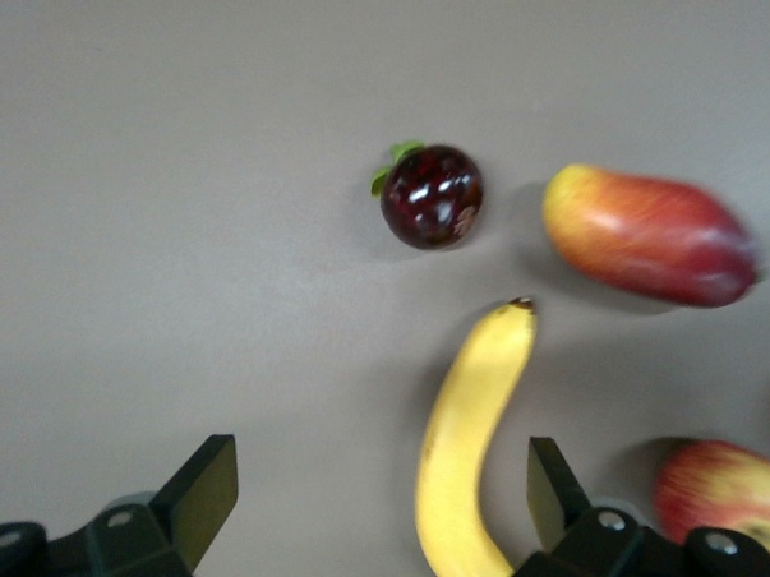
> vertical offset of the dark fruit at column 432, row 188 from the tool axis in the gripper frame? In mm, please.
up 101mm
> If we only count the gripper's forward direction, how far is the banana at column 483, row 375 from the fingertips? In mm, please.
118mm
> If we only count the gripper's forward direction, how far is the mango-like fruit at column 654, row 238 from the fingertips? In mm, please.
100mm
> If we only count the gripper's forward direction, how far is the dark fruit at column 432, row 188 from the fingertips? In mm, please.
119mm
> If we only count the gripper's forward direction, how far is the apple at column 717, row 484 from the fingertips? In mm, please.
84mm
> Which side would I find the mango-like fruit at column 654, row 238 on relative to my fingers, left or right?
right
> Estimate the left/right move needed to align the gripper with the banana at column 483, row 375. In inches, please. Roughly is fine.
right 2in
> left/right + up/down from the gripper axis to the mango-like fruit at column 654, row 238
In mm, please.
right 137mm and up 74mm
